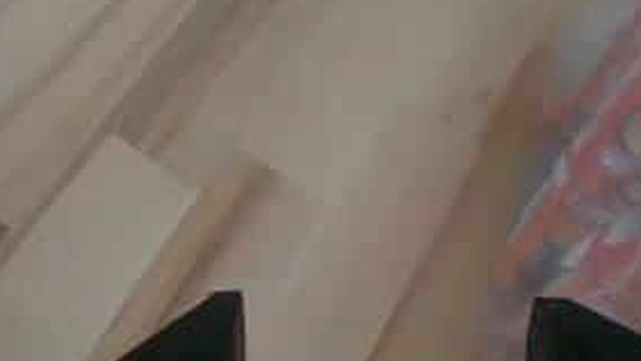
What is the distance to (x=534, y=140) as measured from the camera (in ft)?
1.17

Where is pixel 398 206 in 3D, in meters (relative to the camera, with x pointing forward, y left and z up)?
(0.324, -0.034, -0.012)

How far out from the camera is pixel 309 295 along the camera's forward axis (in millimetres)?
300

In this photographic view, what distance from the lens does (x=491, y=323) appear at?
32.3 cm

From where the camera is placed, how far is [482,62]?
0.36 meters

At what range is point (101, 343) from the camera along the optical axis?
27.0 cm

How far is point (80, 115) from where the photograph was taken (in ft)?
0.95

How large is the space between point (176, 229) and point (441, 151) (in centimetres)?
12.5

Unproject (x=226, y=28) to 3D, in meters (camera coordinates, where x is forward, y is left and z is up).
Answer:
(0.319, 0.040, 0.065)

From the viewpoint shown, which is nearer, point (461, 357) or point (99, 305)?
point (99, 305)

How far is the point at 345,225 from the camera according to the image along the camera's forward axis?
1.028 ft

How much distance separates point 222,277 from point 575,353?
0.707ft

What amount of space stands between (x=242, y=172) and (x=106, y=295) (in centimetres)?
7.3

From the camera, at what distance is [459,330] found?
0.32 m

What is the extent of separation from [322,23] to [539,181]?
12.0 cm

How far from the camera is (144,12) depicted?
308 mm

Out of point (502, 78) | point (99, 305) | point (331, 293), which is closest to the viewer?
point (99, 305)

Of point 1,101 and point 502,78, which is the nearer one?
point 1,101

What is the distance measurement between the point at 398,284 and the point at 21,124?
16.3 cm

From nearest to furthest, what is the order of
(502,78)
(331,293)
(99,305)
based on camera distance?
(99,305) → (331,293) → (502,78)

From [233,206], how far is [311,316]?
0.05m

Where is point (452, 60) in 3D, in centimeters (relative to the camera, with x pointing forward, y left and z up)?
(35.2, -6.3, 5.7)

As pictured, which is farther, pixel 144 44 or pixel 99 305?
pixel 144 44
